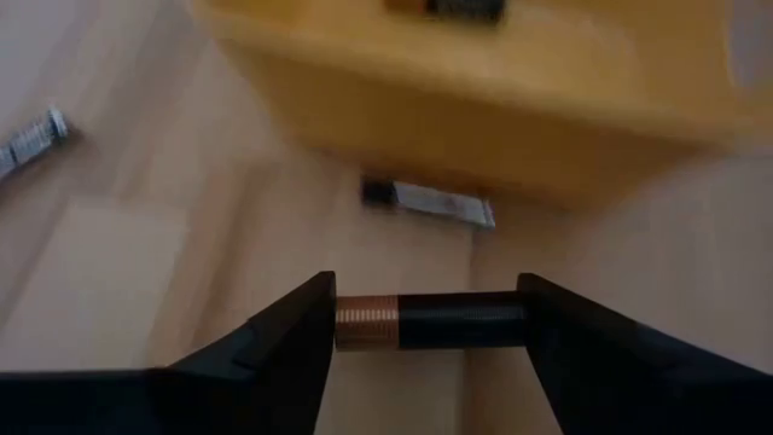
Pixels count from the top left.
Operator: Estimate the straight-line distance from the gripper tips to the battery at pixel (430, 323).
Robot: approximately 1.7 centimeters
